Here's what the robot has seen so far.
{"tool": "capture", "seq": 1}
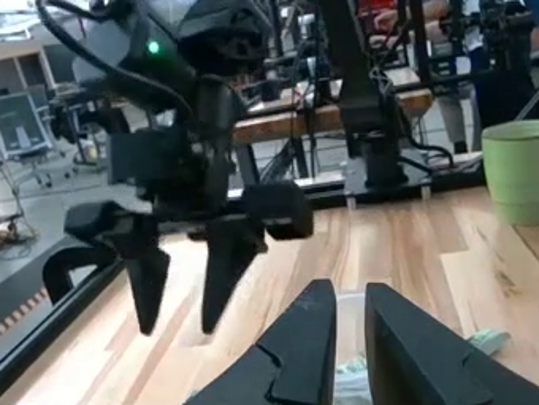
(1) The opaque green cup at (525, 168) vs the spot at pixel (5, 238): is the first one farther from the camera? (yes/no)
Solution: no
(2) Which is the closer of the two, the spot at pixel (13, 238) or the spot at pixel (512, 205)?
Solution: the spot at pixel (512, 205)
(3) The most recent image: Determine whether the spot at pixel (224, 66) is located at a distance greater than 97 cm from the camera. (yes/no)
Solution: no
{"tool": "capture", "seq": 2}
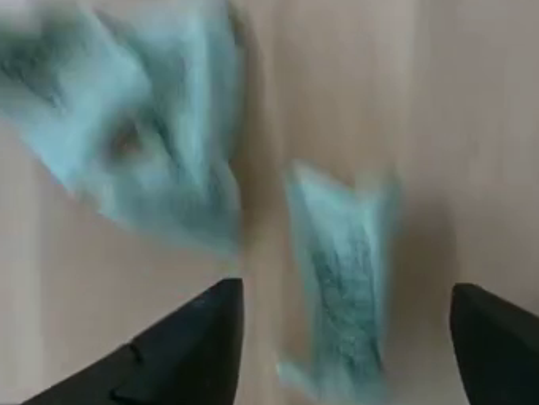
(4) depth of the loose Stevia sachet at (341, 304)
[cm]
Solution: 11.9 cm
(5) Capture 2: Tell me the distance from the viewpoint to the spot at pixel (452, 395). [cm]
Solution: 12.3 cm
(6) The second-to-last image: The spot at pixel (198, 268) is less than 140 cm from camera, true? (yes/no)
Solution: yes
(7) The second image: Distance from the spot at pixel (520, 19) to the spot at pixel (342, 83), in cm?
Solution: 4.2 cm
